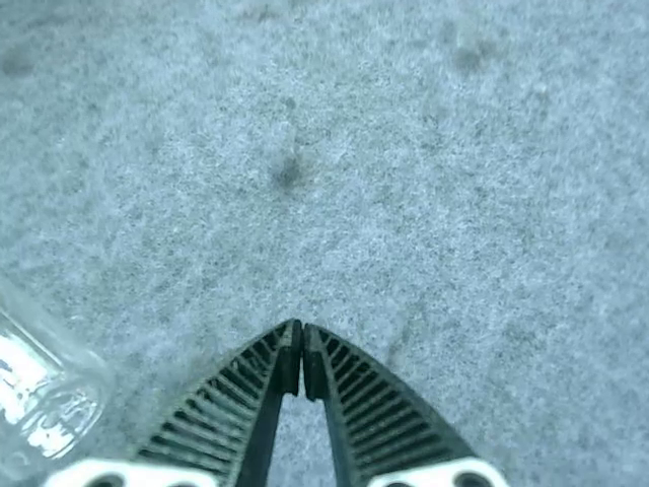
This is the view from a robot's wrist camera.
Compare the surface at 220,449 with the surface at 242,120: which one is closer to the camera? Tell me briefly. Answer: The surface at 220,449.
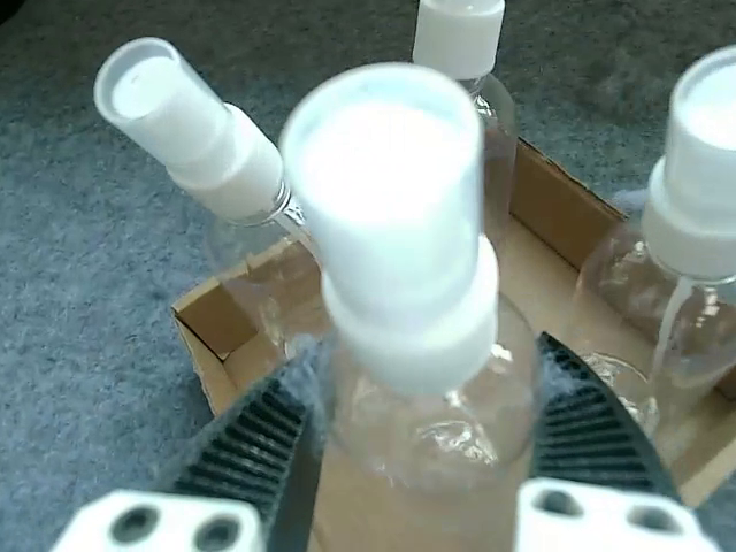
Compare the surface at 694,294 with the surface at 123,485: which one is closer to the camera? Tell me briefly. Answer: The surface at 694,294.
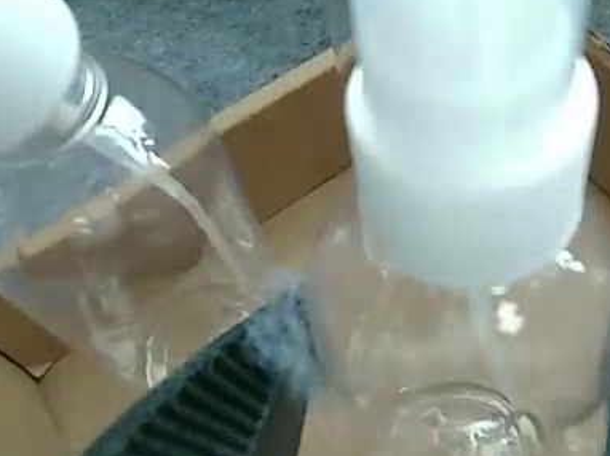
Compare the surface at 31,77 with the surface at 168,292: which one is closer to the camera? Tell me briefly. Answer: The surface at 31,77.
